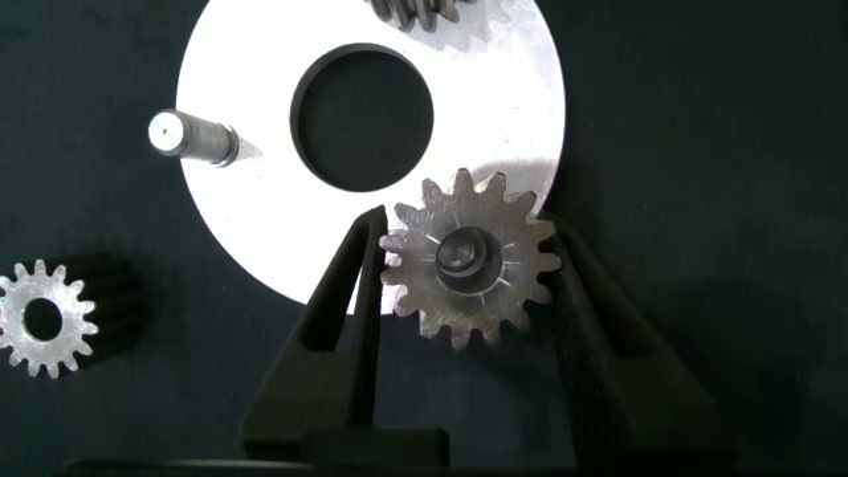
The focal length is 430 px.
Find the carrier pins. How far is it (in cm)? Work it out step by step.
Location: (186, 135)
Edge pixels: (148, 128), (238, 147)
Size in the image = √((238 − 148)² + (147 − 128)²) = 92 px
Physical size ≈ 2.8 cm
Depth = focal length × physical size ÷ size in the image = 430 × 2.8 ÷ 92 = 13.1 cm
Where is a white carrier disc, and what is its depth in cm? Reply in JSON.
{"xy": [239, 227], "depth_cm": 15.5}
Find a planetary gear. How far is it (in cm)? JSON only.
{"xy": [467, 259], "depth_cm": 10.0}
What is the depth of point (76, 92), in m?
0.166
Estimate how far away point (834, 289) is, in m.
0.143
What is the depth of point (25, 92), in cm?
16.9
